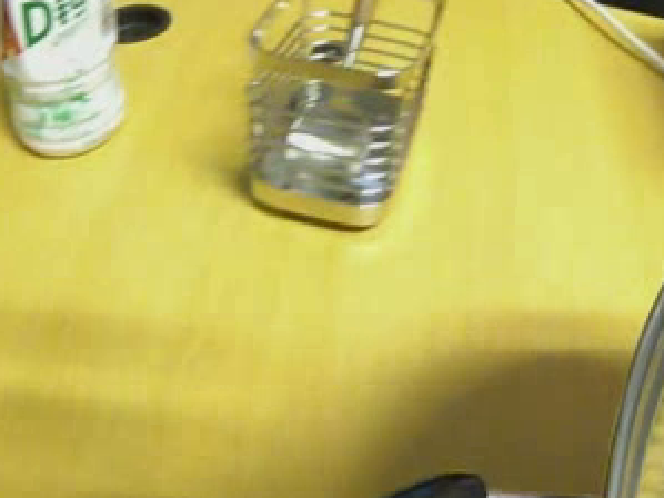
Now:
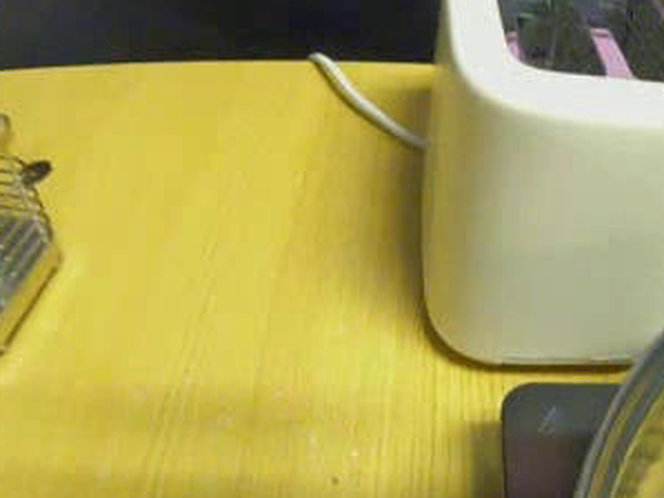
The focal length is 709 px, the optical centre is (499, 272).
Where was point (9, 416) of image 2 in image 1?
[395, 289]
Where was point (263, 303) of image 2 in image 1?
[626, 203]
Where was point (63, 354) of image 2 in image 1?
[441, 233]
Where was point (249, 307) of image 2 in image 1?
[615, 205]
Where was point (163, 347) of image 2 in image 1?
[553, 232]
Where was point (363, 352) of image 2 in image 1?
out of view
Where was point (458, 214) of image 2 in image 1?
out of view
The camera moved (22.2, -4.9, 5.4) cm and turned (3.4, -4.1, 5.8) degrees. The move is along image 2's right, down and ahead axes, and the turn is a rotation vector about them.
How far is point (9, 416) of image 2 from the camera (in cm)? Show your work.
Match in image 1: (395, 289)
Lens distortion: too large to triangulate
Estimated depth ≈ 28.0 cm
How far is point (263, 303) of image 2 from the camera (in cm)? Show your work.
Match in image 1: (626, 203)
Lens distortion: too large to triangulate
Estimated depth ≈ 35.2 cm
